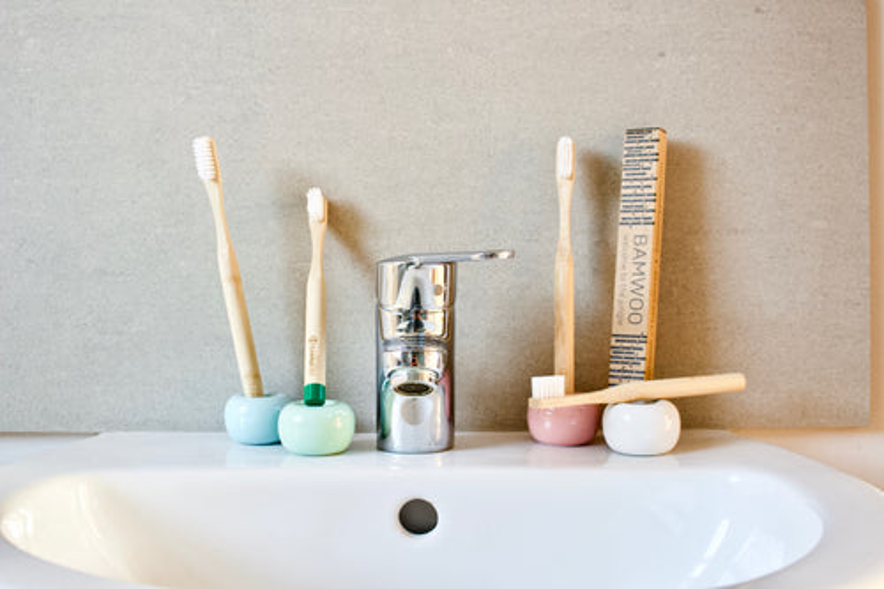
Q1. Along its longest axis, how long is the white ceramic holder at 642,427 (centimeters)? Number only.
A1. 5

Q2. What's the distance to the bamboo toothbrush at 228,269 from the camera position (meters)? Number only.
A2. 0.66

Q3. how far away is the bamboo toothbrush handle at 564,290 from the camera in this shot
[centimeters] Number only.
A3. 65

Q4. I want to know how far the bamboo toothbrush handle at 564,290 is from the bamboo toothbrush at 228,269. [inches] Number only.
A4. 9

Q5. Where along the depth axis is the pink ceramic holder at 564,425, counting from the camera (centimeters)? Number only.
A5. 64

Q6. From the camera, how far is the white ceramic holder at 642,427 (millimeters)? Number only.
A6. 614

